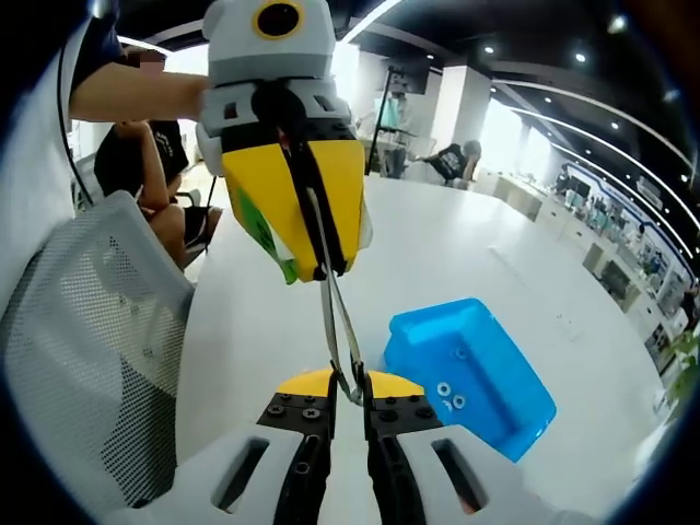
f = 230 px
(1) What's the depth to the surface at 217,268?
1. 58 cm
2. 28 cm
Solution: 2. 28 cm
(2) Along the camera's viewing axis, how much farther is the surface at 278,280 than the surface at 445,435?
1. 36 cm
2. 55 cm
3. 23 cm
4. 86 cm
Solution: 3. 23 cm
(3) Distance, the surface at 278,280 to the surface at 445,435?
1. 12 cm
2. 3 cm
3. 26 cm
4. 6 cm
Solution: 3. 26 cm
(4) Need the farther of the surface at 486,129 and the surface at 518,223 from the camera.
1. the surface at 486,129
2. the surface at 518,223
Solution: 1. the surface at 486,129
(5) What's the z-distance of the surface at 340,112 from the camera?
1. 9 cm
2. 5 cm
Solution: 1. 9 cm
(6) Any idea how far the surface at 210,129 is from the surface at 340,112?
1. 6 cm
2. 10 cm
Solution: 1. 6 cm
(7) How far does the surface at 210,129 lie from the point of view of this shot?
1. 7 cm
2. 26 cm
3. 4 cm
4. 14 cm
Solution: 1. 7 cm
